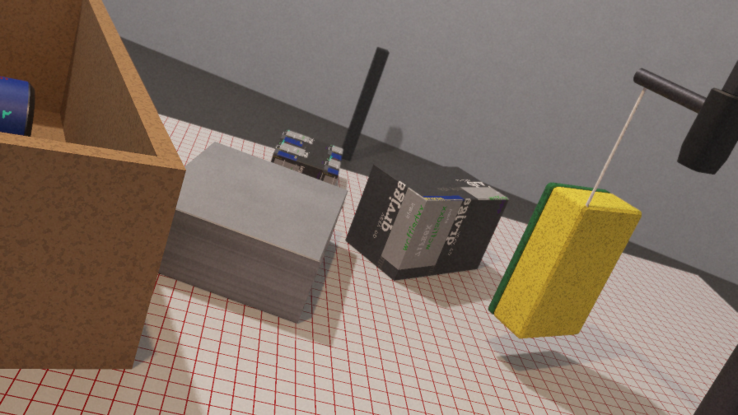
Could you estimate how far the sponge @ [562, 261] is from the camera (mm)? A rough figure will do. 489
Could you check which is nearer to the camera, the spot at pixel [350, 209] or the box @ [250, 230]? box @ [250, 230]
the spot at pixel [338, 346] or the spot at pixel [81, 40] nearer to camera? spot at pixel [338, 346]
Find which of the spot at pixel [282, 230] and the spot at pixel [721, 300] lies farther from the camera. spot at pixel [721, 300]
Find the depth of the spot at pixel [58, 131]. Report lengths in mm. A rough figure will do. 632
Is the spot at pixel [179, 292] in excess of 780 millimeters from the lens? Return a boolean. False
